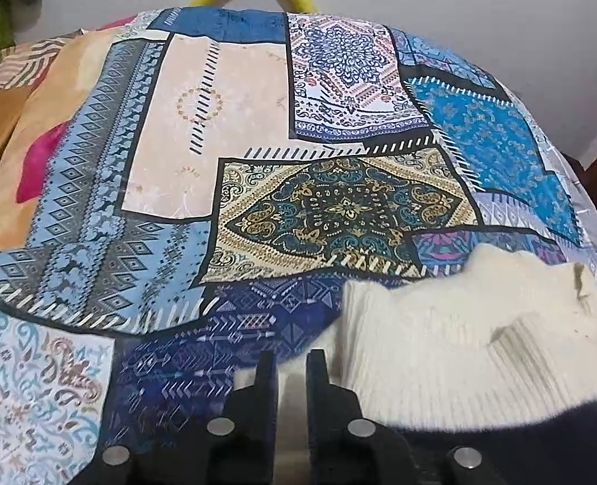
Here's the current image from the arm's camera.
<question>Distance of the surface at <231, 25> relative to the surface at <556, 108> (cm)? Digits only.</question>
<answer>183.3</answer>
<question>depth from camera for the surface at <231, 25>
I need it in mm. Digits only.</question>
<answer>454</answer>
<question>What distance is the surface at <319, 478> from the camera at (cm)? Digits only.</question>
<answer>6.3</answer>
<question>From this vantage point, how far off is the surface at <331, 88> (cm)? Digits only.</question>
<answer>40.4</answer>
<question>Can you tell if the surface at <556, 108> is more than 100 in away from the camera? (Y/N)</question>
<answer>N</answer>
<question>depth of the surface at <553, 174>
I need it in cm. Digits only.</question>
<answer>40.9</answer>
